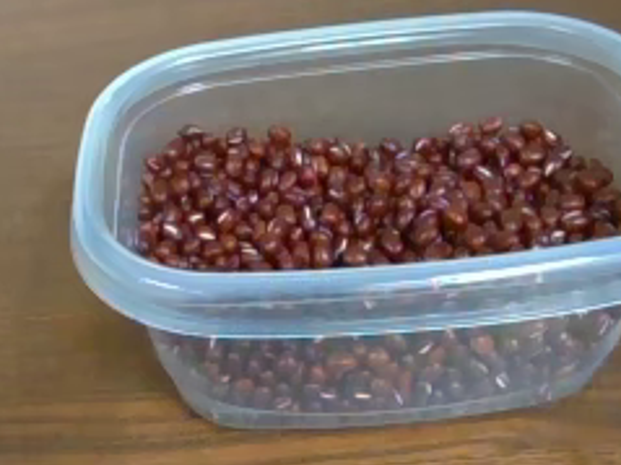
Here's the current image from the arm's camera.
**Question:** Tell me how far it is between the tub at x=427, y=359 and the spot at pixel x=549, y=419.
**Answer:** Approx. 0.056 m.

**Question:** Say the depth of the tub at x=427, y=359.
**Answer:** Approx. 0.212 m.

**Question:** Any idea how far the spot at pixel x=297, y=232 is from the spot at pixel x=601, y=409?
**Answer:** Approx. 0.101 m.

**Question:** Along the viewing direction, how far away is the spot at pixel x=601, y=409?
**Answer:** Approx. 0.250 m.

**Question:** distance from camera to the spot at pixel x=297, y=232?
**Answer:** Approx. 0.245 m.

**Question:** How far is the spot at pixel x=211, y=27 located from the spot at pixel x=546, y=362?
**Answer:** Approx. 0.280 m.

